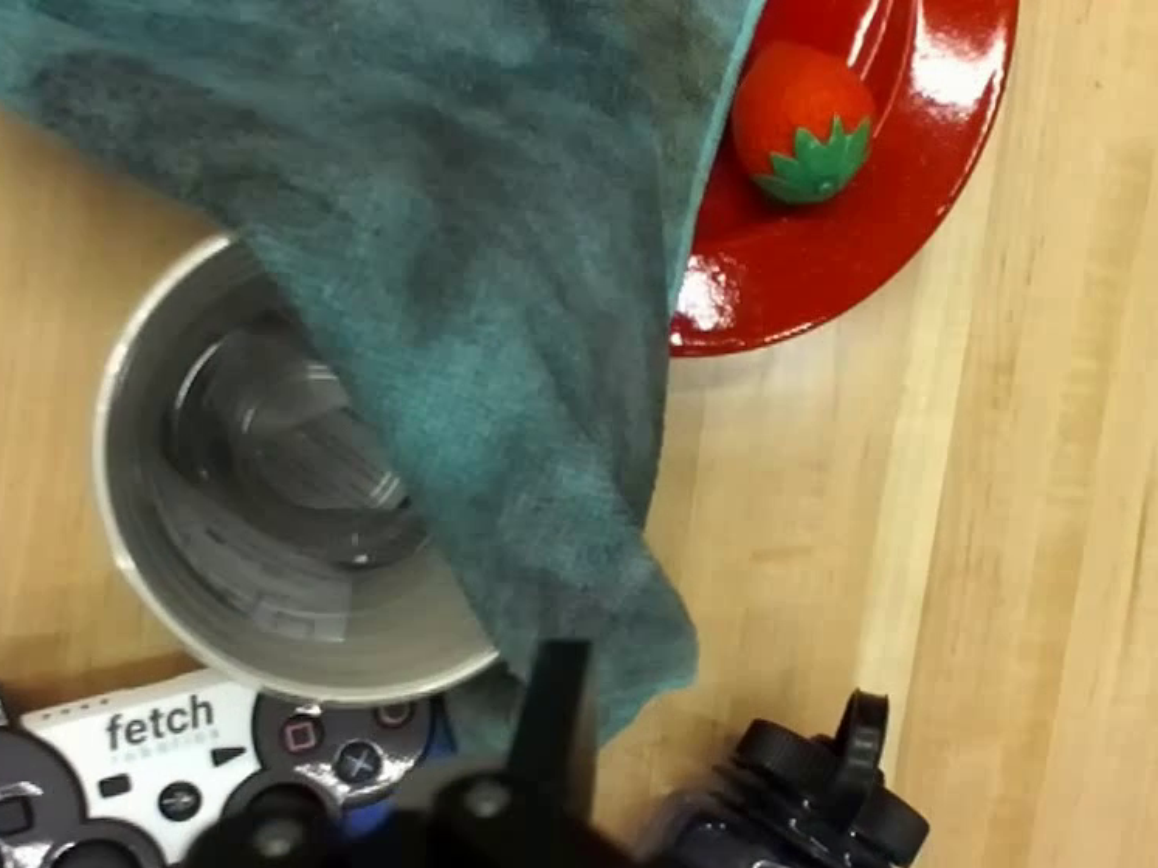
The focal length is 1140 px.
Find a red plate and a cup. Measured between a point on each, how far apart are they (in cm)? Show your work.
Red plate: at (785, 265), depth ≈ 36.9 cm
Cup: at (268, 540), depth ≈ 30.0 cm
Difference across the image ≈ 16.8 cm
Depth difference = 36.9 - 30.0 = 6.9 cm
Distance = √(difference across the image² + depth difference²) = √(16.8² + 6.9²) = 18.2 cm
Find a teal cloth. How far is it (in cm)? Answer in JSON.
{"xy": [447, 149], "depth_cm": 23.7}
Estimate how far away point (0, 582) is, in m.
0.305
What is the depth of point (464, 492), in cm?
21.2
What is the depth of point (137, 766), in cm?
28.7
